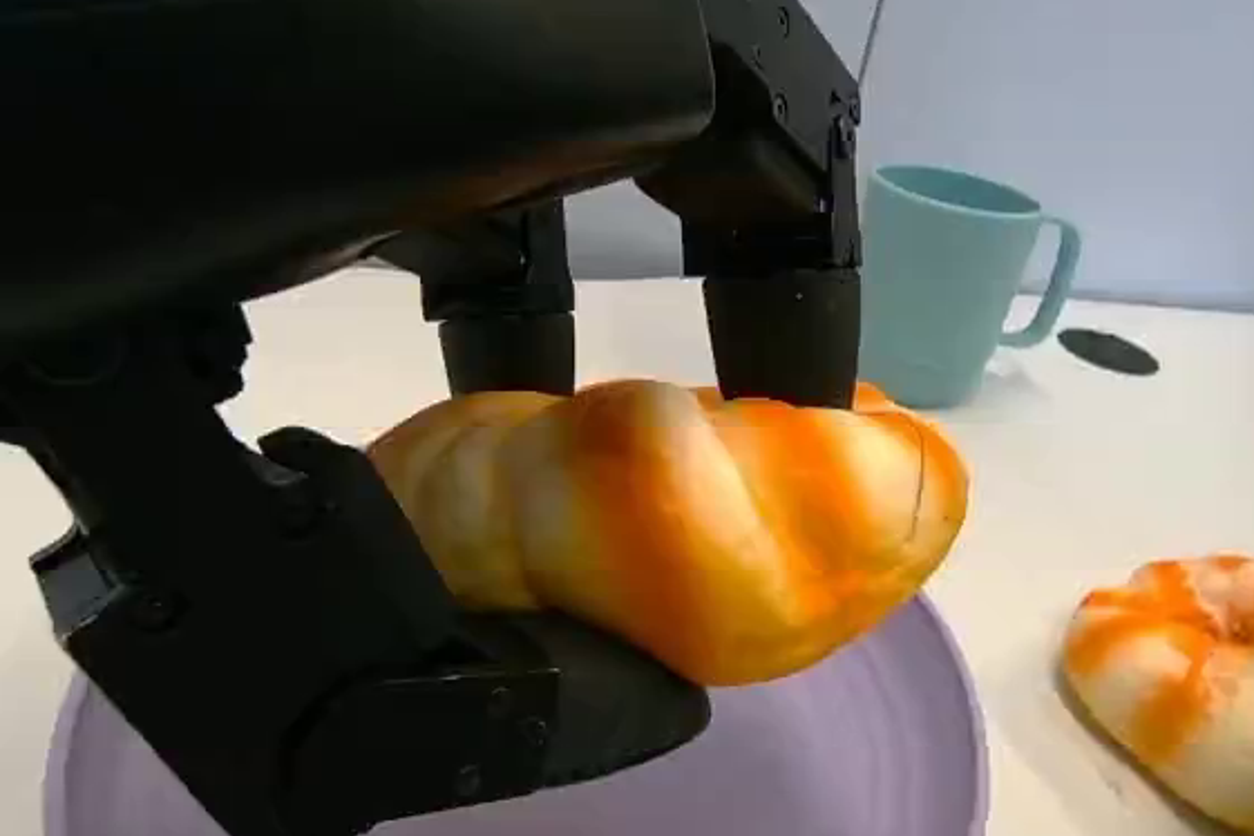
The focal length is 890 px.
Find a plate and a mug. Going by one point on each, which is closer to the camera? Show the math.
Plate: at (837, 779), depth ≈ 20.0 cm
Mug: at (951, 233), depth ≈ 31.9 cm
Depths: 20.0 < 31.9
Closer: plate
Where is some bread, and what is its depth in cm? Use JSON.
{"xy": [1203, 662], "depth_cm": 21.4}
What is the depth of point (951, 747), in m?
0.19
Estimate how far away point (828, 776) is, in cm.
20.1
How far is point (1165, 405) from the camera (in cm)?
39.8
